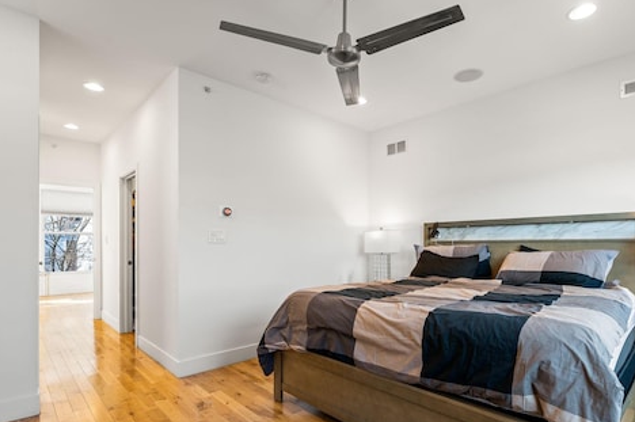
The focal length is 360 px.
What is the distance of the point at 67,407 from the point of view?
260 cm

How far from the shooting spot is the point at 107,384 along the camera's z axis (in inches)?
119

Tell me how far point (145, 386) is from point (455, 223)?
345 centimetres

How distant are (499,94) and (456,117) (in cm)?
52

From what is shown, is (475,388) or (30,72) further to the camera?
(30,72)

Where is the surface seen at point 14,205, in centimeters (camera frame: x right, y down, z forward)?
(-202, -2, 258)

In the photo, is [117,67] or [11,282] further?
[117,67]

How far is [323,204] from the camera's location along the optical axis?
4.52 metres

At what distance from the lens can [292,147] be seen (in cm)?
424

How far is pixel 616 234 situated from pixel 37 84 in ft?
15.2

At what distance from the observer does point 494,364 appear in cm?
144

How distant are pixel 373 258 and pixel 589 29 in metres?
3.31

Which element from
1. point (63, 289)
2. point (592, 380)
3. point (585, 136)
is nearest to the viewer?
point (592, 380)

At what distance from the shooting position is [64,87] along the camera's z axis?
3929 millimetres

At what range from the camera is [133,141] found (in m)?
4.52

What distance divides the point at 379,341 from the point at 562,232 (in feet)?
8.07

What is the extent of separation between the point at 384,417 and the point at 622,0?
3.04m

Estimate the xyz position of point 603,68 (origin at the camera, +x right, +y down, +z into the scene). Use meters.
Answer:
(2.52, -1.25, 3.08)

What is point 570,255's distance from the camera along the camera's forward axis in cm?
276

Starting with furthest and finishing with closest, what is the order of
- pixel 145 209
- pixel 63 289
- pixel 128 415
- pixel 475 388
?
pixel 63 289, pixel 145 209, pixel 128 415, pixel 475 388

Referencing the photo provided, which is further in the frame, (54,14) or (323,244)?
(323,244)

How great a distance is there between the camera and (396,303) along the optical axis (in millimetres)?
2042

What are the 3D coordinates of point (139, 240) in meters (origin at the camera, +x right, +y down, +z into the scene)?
(-1.98, 0.35, 4.18)
